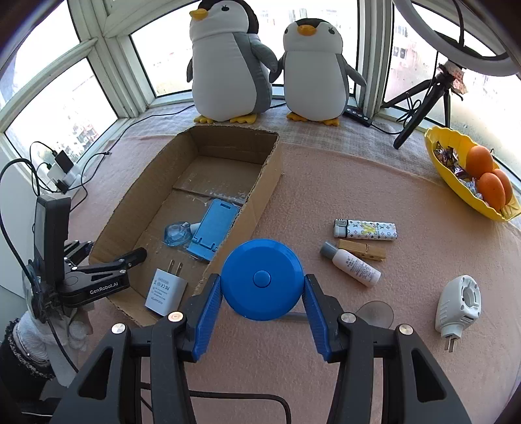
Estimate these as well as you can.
Question: Relative to the blue round tape measure, tell me if the wooden clothespin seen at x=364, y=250 is right or left in the image.
A) left
B) right
Answer: B

Question: Is the blue round tape measure wider than a width of 1 in?
A) Yes
B) No
Answer: A

Question: Using the wooden clothespin as the baseline, is the blue round tape measure closer to the camera or farther from it?
A) closer
B) farther
Answer: A

